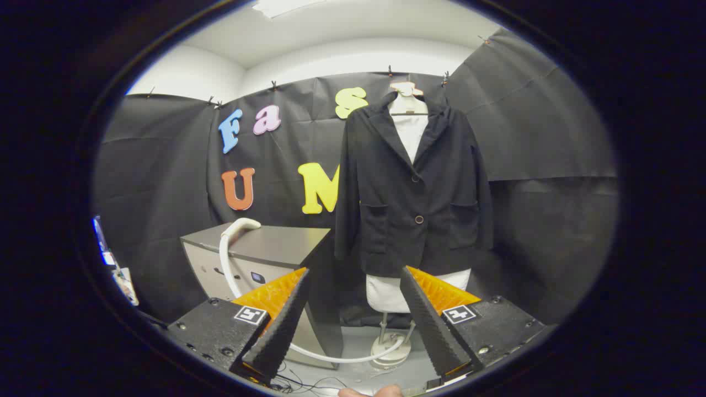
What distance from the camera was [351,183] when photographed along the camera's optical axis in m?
0.545

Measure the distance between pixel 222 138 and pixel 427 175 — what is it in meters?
1.257

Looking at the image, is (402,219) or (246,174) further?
(246,174)

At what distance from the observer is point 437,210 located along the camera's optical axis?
0.449 meters

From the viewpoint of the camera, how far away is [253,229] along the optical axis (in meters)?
0.617

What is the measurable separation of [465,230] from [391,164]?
300 mm

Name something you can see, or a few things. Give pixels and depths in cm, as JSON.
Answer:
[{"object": "cabinet", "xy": [265, 248], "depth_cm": 42.9}]

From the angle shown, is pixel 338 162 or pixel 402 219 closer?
pixel 402 219

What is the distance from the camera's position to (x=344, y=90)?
82.1 cm

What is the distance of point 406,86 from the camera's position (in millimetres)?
802

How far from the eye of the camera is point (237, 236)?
0.505 m

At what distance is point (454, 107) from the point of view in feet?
2.409

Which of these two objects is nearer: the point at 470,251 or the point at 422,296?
the point at 422,296

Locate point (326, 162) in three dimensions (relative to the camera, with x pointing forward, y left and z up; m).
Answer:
(0.871, 0.161, 0.222)

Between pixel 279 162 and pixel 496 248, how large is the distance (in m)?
1.161

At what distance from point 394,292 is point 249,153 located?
107.6 centimetres

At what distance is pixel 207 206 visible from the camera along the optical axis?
35.16 inches

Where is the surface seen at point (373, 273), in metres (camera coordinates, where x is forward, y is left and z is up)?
(0.480, -0.046, -0.244)
